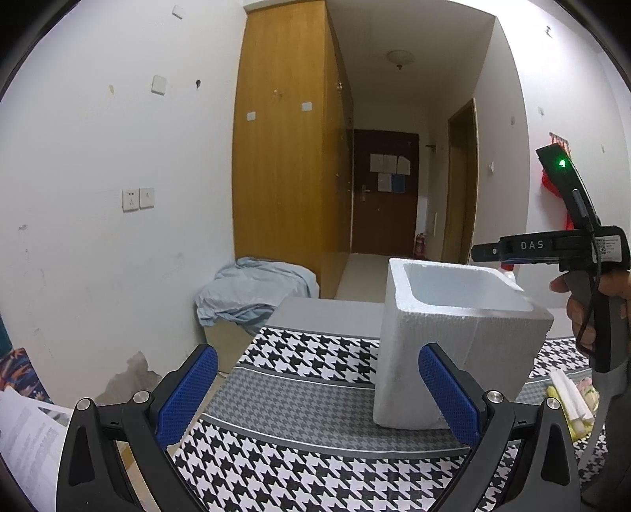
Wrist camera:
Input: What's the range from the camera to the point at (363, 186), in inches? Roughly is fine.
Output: ~144 inches
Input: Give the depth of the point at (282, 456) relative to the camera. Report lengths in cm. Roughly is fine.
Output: ~21 centimetres
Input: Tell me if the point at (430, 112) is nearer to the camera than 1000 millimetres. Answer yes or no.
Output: no
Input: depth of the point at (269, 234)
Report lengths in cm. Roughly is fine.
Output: ~151 centimetres
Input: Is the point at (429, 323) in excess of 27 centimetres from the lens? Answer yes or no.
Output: no
